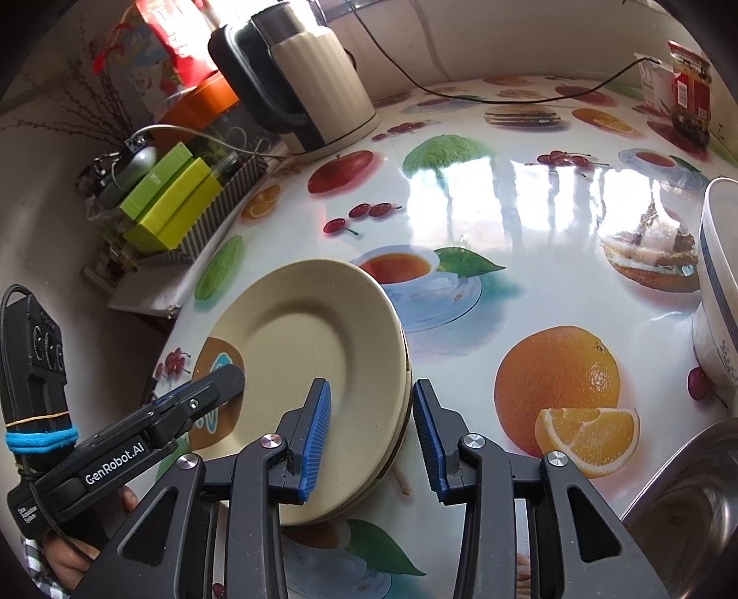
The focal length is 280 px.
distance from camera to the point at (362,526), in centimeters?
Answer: 10.7
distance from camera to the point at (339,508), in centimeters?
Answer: 9.1
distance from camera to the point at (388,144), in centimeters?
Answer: 28.6
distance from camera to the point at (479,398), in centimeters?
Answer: 11.9
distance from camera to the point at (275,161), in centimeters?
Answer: 46.0
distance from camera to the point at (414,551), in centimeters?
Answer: 9.2
